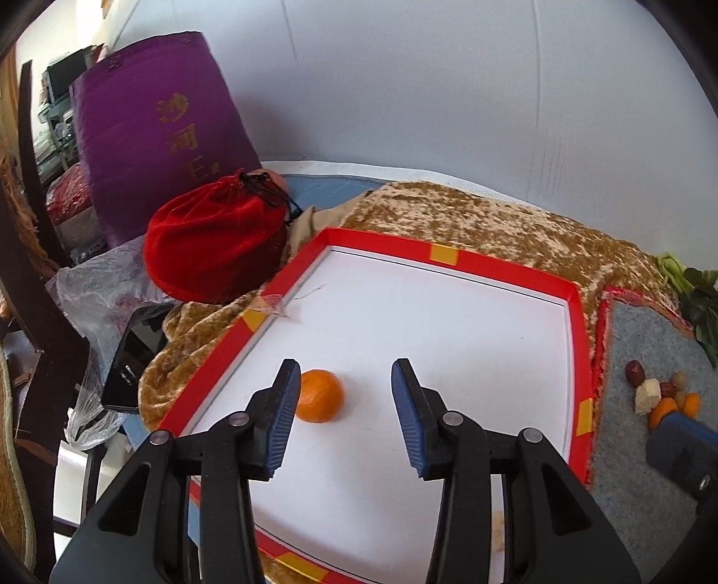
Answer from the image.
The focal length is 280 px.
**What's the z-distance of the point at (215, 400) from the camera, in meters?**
I'd estimate 0.184 meters.

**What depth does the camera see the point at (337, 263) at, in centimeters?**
Somewhere near 28.0 centimeters.

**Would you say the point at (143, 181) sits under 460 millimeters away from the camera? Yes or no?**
Yes

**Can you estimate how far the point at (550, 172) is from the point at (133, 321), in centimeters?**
About 57.5 centimeters.

